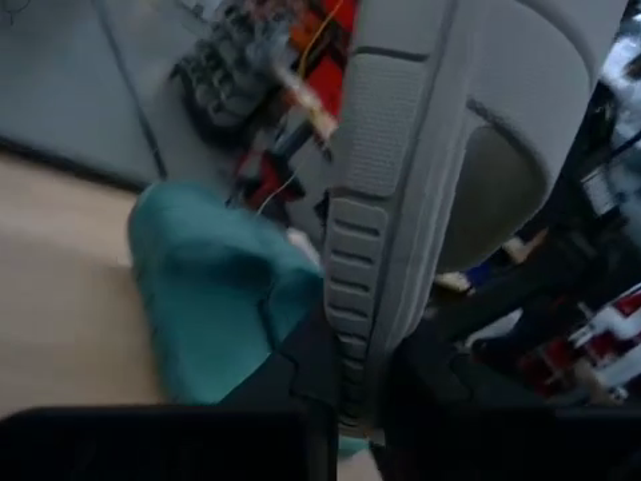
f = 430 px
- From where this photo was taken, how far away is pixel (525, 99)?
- About 7.9 centimetres.
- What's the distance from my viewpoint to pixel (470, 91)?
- About 7.4 centimetres.
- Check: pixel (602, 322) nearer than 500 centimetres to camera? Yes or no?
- Yes.
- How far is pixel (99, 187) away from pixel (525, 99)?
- About 63.1 centimetres.
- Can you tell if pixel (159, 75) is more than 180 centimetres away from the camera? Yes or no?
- Yes.
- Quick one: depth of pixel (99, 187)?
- About 60.3 centimetres.
